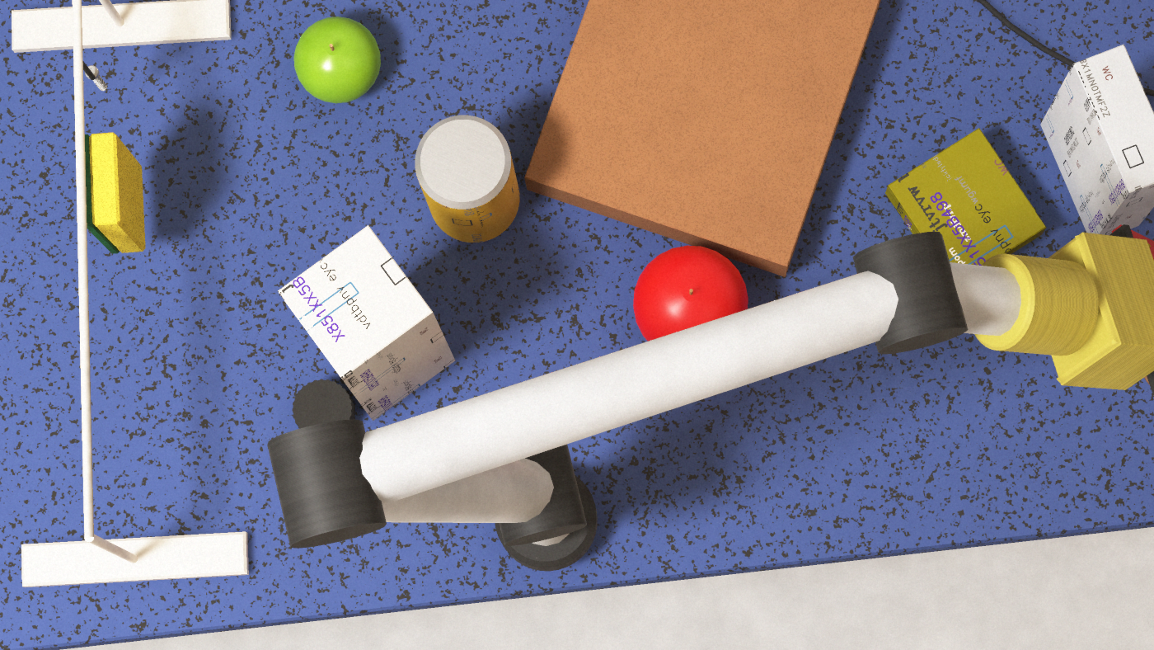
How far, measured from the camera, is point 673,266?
1953 millimetres

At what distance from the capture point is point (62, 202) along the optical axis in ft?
6.711

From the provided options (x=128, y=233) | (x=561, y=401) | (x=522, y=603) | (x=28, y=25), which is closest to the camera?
(x=561, y=401)

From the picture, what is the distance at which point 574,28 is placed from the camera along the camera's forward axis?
6.746 feet

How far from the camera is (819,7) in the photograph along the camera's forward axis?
2.012 metres

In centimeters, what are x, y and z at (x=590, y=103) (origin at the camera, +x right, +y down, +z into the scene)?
(1.0, -15.8, 200.5)

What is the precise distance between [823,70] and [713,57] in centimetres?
7.9

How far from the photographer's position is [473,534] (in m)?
1.994

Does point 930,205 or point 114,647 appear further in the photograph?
point 114,647

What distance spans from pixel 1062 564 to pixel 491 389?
87.9 cm

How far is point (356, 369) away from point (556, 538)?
20.3cm

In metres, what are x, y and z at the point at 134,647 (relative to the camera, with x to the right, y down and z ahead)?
(-0.426, 0.310, 2.706)

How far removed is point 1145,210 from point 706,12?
0.340 metres

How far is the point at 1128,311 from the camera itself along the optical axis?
172.1 cm

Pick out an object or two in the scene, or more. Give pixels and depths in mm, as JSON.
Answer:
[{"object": "bolt", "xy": [97, 79], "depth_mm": 1951}, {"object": "sponge", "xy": [114, 194], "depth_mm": 1882}]

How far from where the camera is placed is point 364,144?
2.046 meters

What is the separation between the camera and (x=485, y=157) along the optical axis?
1.916 meters

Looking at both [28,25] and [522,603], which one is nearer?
[28,25]
